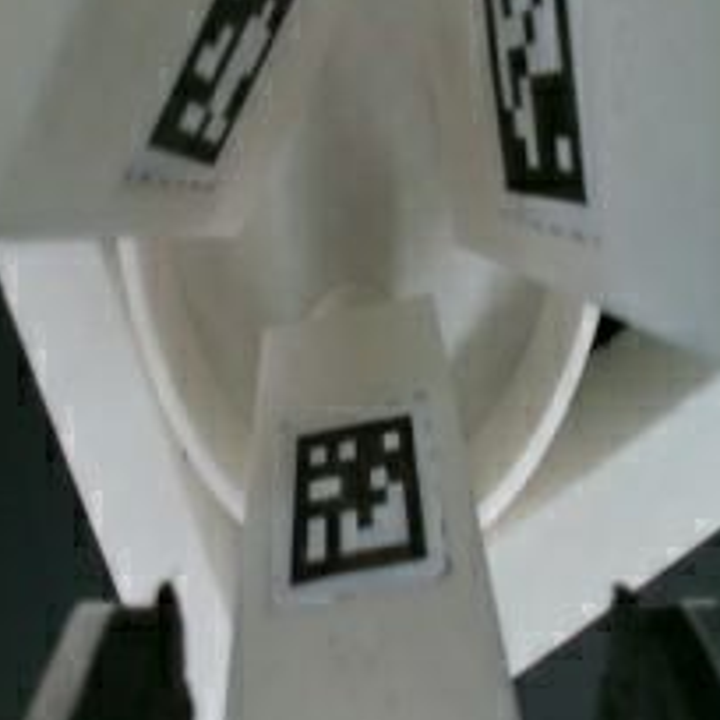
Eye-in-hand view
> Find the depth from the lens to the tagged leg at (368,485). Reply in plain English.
Around 8.7 cm.
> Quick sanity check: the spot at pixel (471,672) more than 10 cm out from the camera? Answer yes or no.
No.
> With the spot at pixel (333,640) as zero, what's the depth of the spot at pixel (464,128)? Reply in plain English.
Around 2.8 cm, I think.
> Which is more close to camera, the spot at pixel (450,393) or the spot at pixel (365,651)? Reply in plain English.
The spot at pixel (365,651), I think.
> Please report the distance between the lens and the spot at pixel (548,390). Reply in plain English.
About 12.0 cm.
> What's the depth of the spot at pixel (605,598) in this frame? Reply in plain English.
Somewhere near 12.6 cm.
